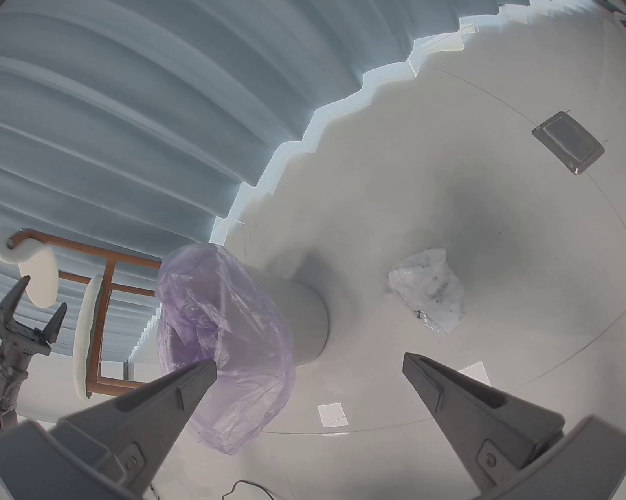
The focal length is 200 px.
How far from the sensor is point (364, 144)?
0.477 m

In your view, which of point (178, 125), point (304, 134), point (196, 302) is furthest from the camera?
point (304, 134)

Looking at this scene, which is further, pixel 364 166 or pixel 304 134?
pixel 304 134

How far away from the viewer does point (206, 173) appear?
26.34 inches

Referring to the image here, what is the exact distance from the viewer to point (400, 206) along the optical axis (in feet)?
1.211

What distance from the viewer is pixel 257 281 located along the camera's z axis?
0.294 metres

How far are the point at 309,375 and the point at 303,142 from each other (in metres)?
0.693

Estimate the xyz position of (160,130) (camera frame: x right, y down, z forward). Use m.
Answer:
(-0.413, -0.334, 0.430)

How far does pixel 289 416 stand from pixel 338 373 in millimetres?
178

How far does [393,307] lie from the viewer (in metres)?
0.323

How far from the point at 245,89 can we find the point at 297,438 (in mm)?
850

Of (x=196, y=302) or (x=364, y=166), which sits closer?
(x=196, y=302)

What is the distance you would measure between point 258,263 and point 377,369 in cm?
44.2

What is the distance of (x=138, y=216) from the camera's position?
0.621m

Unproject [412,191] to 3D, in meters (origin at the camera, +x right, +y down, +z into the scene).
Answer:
(0.191, -0.115, 0.361)

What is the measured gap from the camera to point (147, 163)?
20.38 inches

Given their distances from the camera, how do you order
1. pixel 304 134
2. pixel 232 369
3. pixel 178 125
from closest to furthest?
1. pixel 232 369
2. pixel 178 125
3. pixel 304 134

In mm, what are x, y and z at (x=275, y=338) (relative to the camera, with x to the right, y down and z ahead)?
(-42, 97, 211)

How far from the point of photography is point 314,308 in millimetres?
362

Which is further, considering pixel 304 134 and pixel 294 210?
pixel 304 134

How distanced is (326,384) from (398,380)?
14.5 centimetres

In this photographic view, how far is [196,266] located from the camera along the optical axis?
0.777 feet

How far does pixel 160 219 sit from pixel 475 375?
100.7 cm
